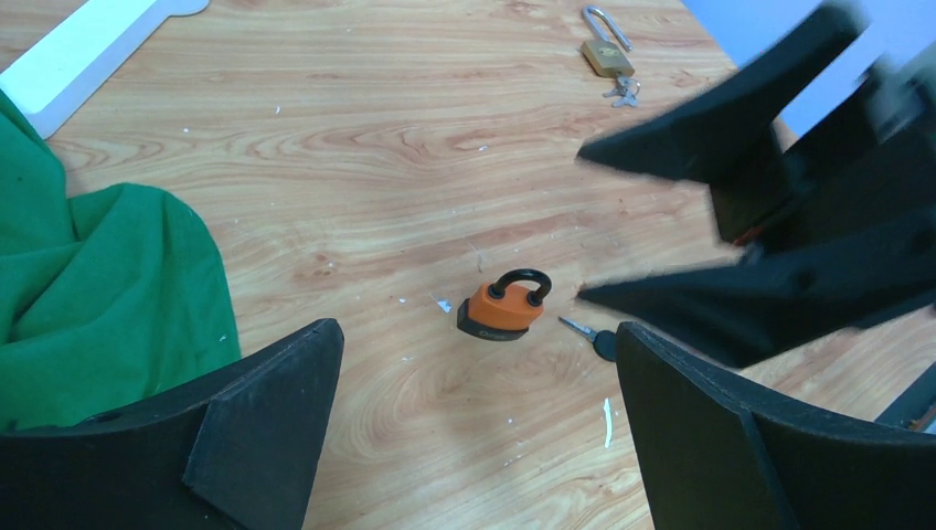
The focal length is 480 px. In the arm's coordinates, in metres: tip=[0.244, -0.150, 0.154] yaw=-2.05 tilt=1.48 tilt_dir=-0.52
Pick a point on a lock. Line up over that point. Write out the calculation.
Lock: at (498, 314)
Going straight down, the gripper lands at: (383, 442)
Gap right in the picture ≈ 0.055 m
Gap up in the picture ≈ 0.074 m
Picture right, in the arm's axes = (cos(yaw), sin(yaw)) = (cos(-2.05), sin(-2.05)) = (-0.461, -0.887)
Picture up, in the arm's axes = (-sin(yaw), cos(yaw)) = (0.887, -0.461)
Move = gap right · picture right + gap up · picture up = 0.055 · (-0.461, -0.887) + 0.074 · (0.887, -0.461) = (0.040, -0.083) m
New position = tip + move = (0.244, -0.150) + (0.040, -0.083) = (0.284, -0.233) m
Distance to move = √(0.040² + (-0.083)²) = 0.092 m
Lined up already (within 0.02 m)? 0.092 ≥ 0.02, so no
